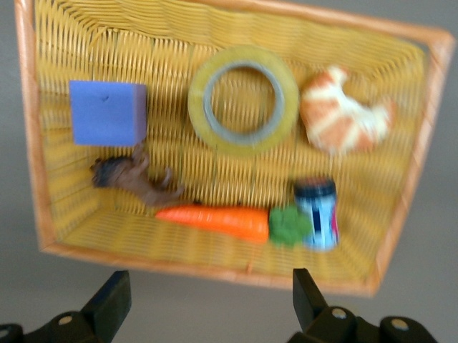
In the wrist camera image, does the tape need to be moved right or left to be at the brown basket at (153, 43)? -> left
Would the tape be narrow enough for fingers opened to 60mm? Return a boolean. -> false
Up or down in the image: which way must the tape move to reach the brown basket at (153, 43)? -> up
